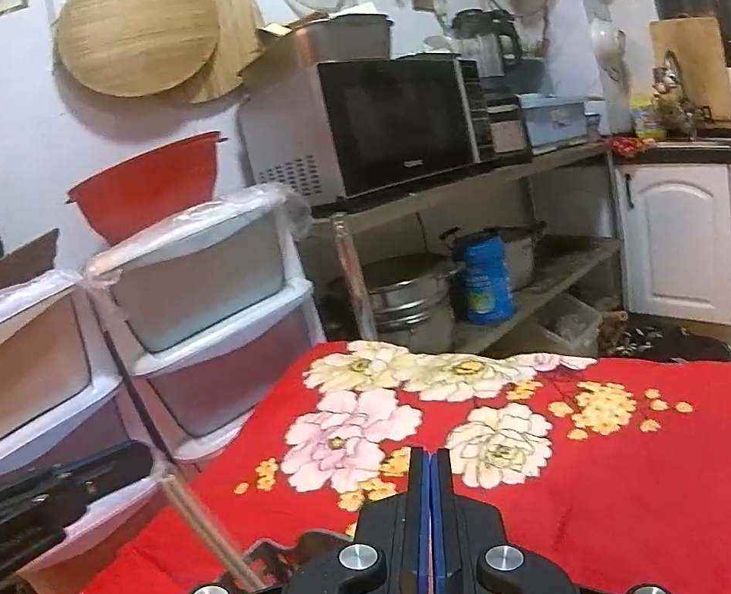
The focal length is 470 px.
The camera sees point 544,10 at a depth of 1.58m.
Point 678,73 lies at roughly 1.32m from the camera.
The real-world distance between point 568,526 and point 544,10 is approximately 1.95m.
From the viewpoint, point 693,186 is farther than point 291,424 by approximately 0.69m.
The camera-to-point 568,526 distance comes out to 0.31m.
